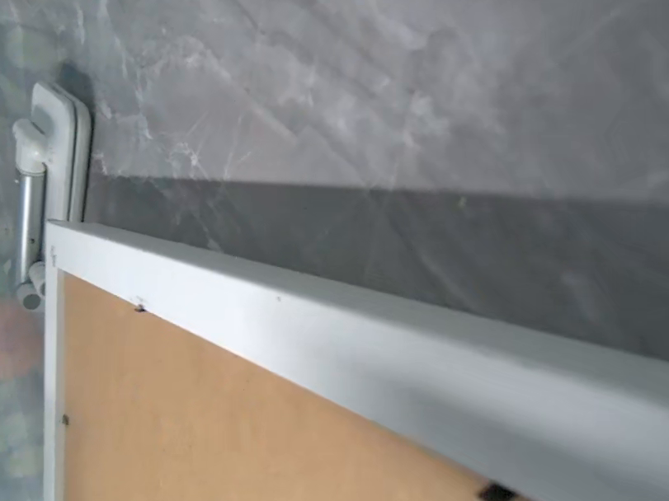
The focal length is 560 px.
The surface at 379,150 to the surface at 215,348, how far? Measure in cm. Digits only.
7
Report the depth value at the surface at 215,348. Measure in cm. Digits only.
15
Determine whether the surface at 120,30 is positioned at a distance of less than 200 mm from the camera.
no
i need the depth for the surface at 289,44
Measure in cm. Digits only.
16
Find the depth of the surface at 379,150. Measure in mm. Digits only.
139
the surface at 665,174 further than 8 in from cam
no
